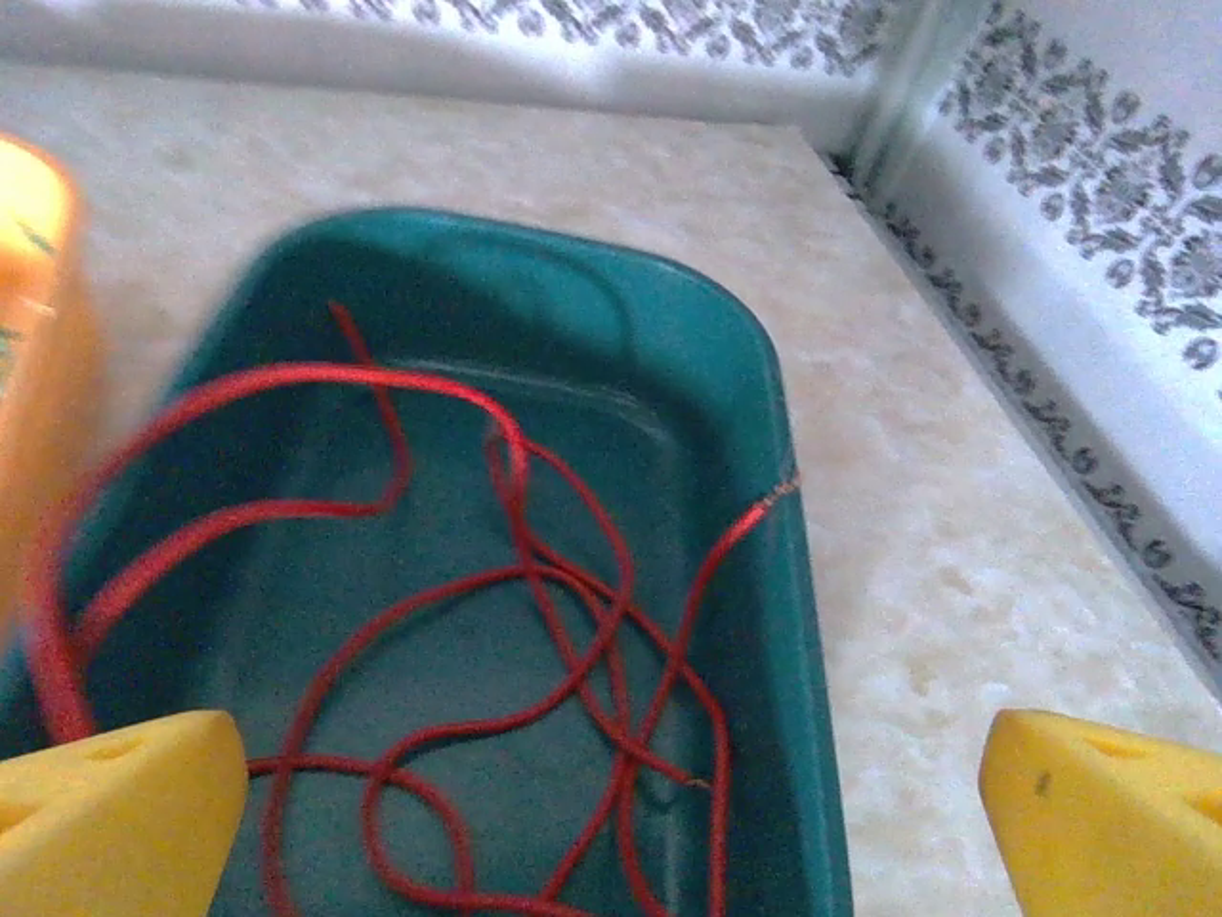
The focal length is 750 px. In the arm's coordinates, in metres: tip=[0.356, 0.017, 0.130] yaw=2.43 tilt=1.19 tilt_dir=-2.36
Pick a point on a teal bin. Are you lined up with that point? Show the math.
Teal bin: at (776, 440)
Spot straight below the gripper: below the image
Gap right in the image ≈ 0.057 m
Gap up in the image ≈ 0.111 m
Image right, in the arm's axes = (cos(yaw), sin(yaw)) = (cos(2.43), sin(2.43)) = (-0.757, 0.653)
Image up, in the arm's axes = (-sin(yaw), cos(yaw)) = (-0.653, -0.757)
Move = gap right · image right + gap up · image up = 0.057 · (-0.757, 0.653) + 0.111 · (-0.653, -0.757) = (-0.116, -0.047) m
Target = tip + move = (0.356, 0.017) + (-0.116, -0.047) = (0.240, -0.030) m
Distance to move = √((-0.116)² + (-0.047)²) = 0.125 m
Lined up (within 0.02 m)? 0.125 ≥ 0.02, so no
